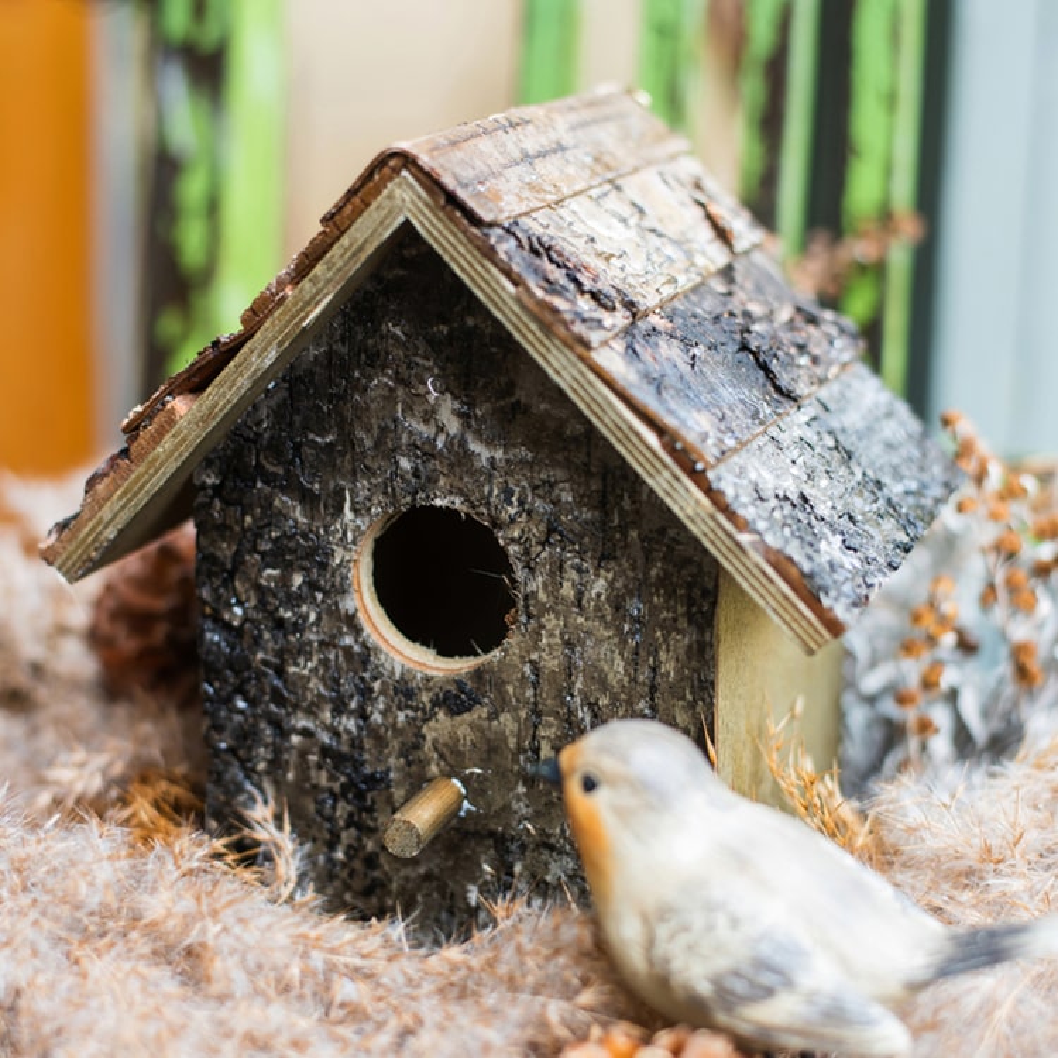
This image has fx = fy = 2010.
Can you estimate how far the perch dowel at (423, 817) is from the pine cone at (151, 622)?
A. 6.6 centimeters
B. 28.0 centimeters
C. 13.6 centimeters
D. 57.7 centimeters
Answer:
C
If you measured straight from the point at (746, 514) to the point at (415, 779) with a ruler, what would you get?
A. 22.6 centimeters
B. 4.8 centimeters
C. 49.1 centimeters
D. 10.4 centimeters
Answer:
D
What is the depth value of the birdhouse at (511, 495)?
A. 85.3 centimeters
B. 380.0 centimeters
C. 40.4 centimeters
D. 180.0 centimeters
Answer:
C
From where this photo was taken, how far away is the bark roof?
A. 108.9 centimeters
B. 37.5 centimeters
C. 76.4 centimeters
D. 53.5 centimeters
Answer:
B
